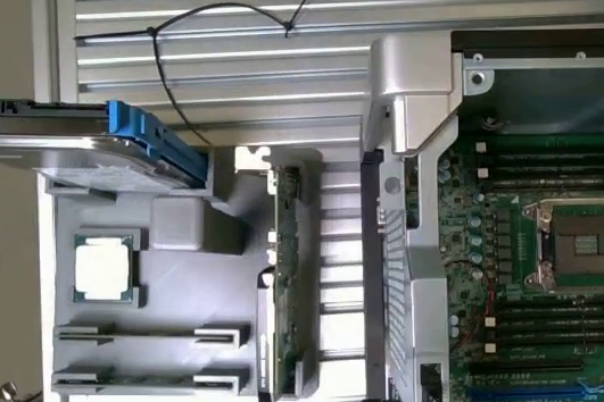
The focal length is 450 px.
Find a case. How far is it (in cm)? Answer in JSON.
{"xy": [399, 95], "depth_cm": 21.5}
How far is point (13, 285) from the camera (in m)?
1.226
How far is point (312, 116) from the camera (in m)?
0.384
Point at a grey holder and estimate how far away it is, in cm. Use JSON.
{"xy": [168, 345], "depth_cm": 36.6}
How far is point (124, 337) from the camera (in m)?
0.357
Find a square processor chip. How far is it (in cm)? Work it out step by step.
Pixel: (104, 269)
Endpoints: (104, 302), (106, 236)
Size in the image = √((106 - 104)² + (302 - 236)²) = 66 px
Physical size ≈ 5.3 cm
Distance from the camera = focal length · physical size / size in the image = 450 · 5.3 / 66 = 36.1 cm
